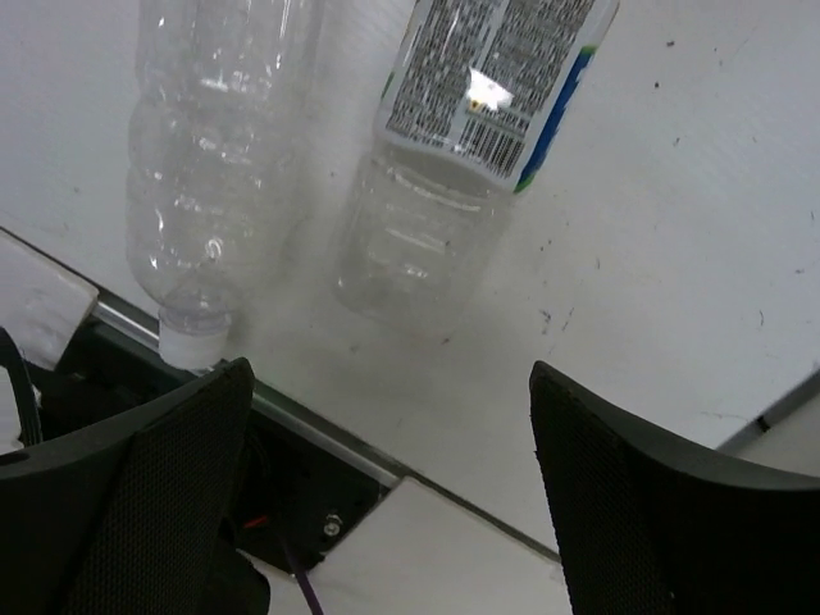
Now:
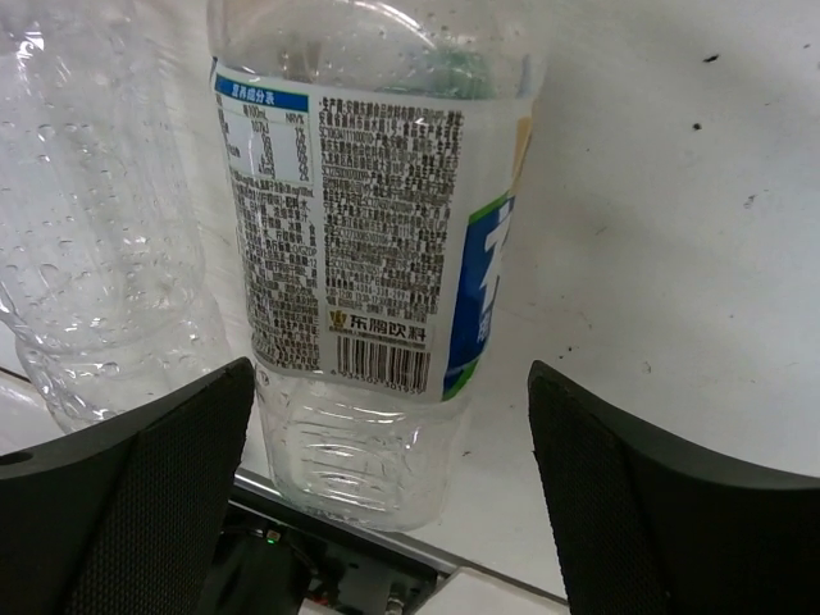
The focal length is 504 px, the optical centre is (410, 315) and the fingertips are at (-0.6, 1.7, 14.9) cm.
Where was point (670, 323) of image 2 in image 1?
[618, 227]
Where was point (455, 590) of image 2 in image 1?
[394, 505]
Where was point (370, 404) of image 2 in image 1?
[464, 186]
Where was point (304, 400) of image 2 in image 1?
[413, 179]
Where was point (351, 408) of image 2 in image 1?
[446, 189]
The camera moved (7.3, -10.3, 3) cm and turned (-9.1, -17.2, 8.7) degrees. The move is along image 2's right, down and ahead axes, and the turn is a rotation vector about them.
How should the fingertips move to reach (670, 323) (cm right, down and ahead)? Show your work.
Same point in image 1: (618, 227)
Lens distortion: small
With the camera's turn undone = (618, 227) rotated by (9.1, 17.2, -8.7) degrees = (817, 61)
Disparity in y = 61 - 323 = -262 px
Pixels from centre = 61 - 315 = -254 px
Depth = (focal length · move down - pixels from centre · move ahead) / disparity = (504 · (-10.3) - (-254) · 3) / (-262) = (-5191.2 - (-762)) / (-262) = -4429.2 / (-262) = 16.9 cm
Right of the camera = (x - centre x) · depth / focal length = (670 - 410) · 16.9 / 504 = 8.7 cm
Down from the camera = (y - centre y) · depth / focal length = (323 - 315) · 16.9 / 504 = 0.3 cm
From the fingertips = (right, down, depth) - fingertips = (8.7, 0.3, 16.9) - (-0.6, 1.7, 14.9) = (9.3, -1.4, 2.0) cm
Would the fingertips close on that exact spot? no
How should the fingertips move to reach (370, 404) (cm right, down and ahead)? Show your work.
Same point in image 1: (464, 186)
Lens distortion: small
With the camera's turn undone = (464, 186) rotated by (9.1, 17.2, -8.7) degrees = (605, 61)
Disparity in y = 61 - 404 = -343 px
Pixels from centre = 61 - 315 = -254 px
Depth = (focal length · move down - pixels from centre · move ahead) / disparity = (504 · (-10.3) - (-254) · 3) / (-343) = (-5191.2 - (-762)) / (-343) = -4429.2 / (-343) = 12.9 cm
Right of the camera = (x - centre x) · depth / focal length = (370 - 410) · 12.9 / 504 = -1.0 cm
Down from the camera = (y - centre y) · depth / focal length = (404 - 315) · 12.9 / 504 = 2.3 cm
From the fingertips = (right, down, depth) - fingertips = (-1.0, 2.3, 12.9) - (-0.6, 1.7, 14.9) = (-0.4, 0.6, -2.0) cm
Would the fingertips close on that exact spot? maybe
